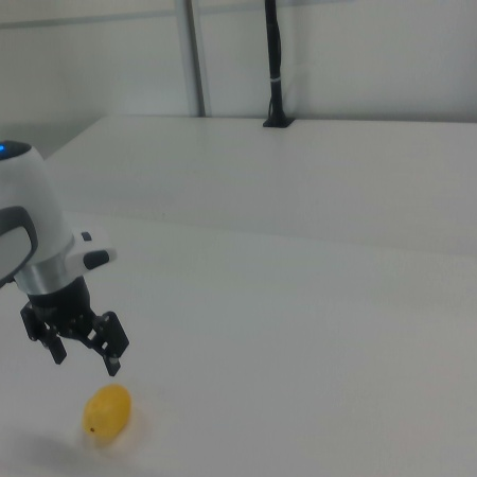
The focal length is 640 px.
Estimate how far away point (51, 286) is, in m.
0.767
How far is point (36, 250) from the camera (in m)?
0.736
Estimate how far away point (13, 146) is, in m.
0.703
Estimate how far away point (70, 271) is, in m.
0.769
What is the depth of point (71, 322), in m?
0.837
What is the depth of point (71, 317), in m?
0.808
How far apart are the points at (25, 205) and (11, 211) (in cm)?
2.2
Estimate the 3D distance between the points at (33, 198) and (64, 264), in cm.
9.7
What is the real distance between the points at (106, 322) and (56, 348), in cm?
13.3
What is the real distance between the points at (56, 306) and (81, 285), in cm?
4.1
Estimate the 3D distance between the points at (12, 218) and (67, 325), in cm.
21.5
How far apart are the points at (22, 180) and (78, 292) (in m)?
0.176
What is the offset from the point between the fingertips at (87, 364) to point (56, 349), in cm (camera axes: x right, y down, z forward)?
-4.4, -2.0, 0.6
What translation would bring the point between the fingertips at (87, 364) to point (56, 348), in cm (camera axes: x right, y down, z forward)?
-4.4, -2.2, 0.6
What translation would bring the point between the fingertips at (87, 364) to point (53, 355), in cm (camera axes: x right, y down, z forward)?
-4.8, -1.1, 0.4
